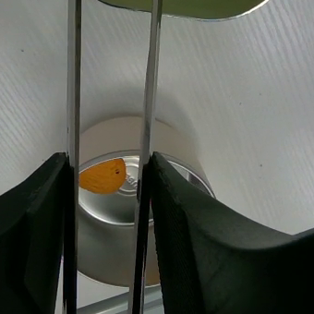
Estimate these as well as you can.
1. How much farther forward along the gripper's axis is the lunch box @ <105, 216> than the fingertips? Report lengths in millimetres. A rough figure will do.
52 mm.
